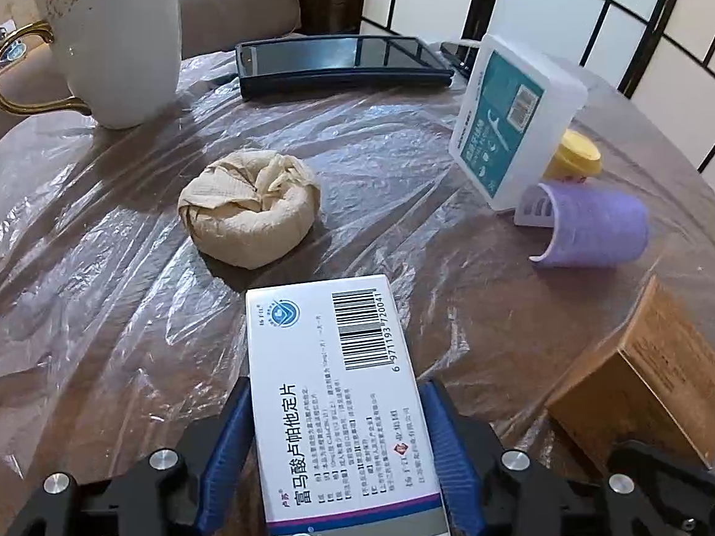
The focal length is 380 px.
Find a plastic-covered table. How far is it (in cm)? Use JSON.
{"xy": [95, 298], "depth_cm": 13.7}
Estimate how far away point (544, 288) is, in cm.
15.5
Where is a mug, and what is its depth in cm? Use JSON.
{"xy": [114, 39], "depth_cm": 14.1}
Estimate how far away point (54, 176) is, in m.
0.177
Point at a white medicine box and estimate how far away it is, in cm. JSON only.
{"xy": [341, 421], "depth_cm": 10.2}
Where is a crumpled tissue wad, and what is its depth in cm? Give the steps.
Position in the image: (249, 215)
Endpoints: (191, 237), (315, 177)
Apparent span = √((315 - 191)² + (237 - 177)²) = 138 px
Actual span ≈ 5.4 cm
Depth = focal length · actual span / apparent span = 380 · 5.4 / 138 = 14.9 cm
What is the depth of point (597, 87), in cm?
32.0
